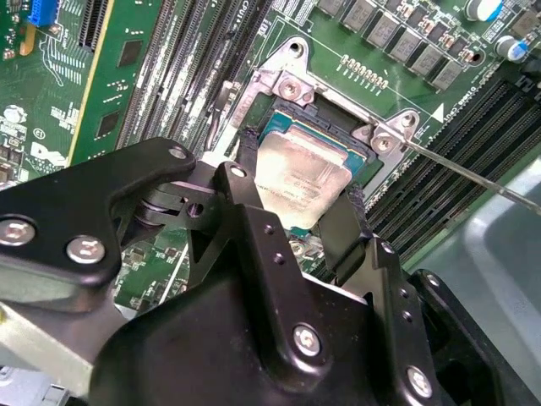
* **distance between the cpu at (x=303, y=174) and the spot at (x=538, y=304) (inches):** 4.1
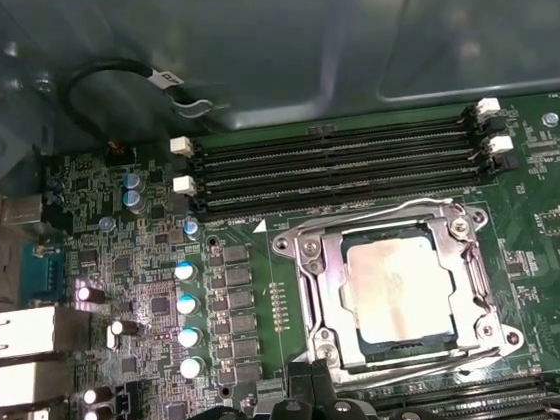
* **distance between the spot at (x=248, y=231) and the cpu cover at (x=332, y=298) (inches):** 2.0
